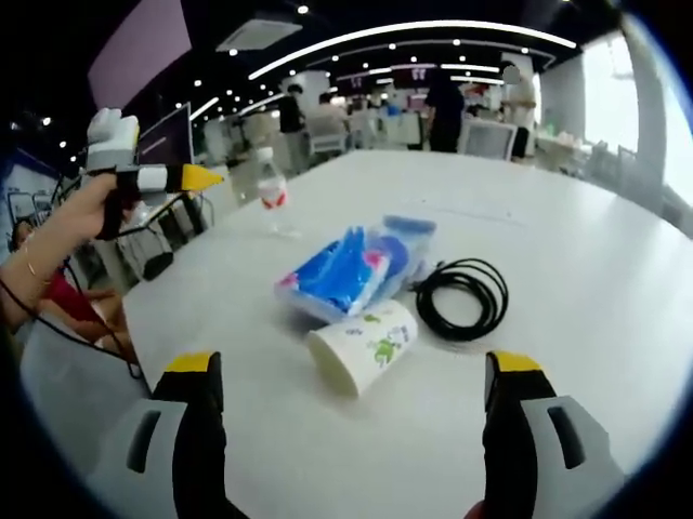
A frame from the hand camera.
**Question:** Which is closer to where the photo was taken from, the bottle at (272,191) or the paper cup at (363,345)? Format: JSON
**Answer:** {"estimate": "paper cup"}

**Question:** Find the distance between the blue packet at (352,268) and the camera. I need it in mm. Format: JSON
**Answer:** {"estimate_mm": 278}

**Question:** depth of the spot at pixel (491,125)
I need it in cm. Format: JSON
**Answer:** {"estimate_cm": 109.6}

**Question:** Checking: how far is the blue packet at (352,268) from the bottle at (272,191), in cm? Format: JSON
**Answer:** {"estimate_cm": 21.3}

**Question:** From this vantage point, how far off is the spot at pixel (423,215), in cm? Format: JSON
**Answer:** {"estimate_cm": 43.0}

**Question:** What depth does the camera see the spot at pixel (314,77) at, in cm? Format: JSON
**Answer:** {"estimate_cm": 412.4}

